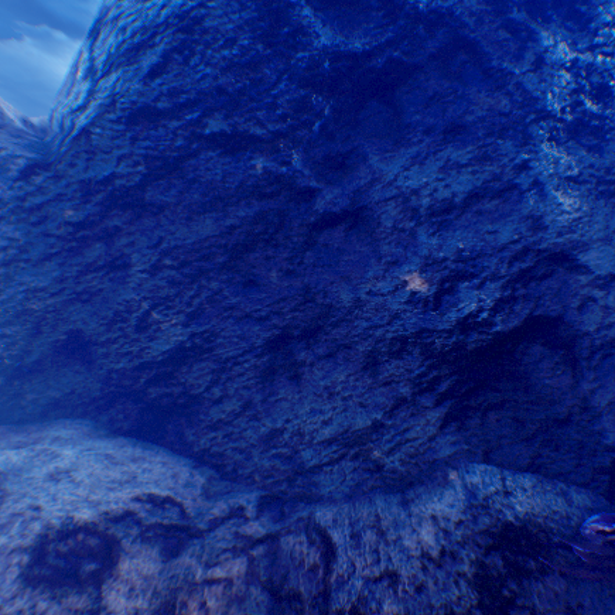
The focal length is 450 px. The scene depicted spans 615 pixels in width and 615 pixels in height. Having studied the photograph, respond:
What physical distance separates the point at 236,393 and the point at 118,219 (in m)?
1.82

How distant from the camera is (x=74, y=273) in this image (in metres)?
4.07

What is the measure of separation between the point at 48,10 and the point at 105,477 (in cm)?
999

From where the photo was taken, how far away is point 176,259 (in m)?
4.13

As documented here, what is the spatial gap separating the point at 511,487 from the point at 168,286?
325 centimetres

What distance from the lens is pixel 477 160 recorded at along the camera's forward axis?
4.05m

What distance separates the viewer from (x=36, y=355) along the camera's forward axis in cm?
419

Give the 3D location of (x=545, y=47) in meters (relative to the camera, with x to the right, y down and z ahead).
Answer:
(2.36, -2.57, 4.30)

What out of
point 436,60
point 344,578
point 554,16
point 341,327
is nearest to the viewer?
point 344,578

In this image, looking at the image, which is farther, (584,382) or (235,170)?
(235,170)

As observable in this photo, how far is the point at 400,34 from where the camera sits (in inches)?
163

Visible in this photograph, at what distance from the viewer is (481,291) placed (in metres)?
3.58

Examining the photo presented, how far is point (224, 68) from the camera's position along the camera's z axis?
4.04 metres

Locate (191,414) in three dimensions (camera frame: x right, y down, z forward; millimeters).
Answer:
(-1024, 981, 4216)

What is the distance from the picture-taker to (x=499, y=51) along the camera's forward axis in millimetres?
4197

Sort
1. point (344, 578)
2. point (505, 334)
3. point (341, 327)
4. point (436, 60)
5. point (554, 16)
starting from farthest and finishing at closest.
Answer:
point (554, 16) → point (436, 60) → point (341, 327) → point (505, 334) → point (344, 578)

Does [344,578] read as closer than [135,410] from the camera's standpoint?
Yes

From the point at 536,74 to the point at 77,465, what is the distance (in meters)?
5.37

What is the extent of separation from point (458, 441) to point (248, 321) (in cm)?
206

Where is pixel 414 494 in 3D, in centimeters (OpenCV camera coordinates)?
(81, 139, 326)

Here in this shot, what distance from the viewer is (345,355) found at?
3.87 m

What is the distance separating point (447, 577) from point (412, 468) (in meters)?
0.79

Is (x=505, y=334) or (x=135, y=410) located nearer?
(x=505, y=334)
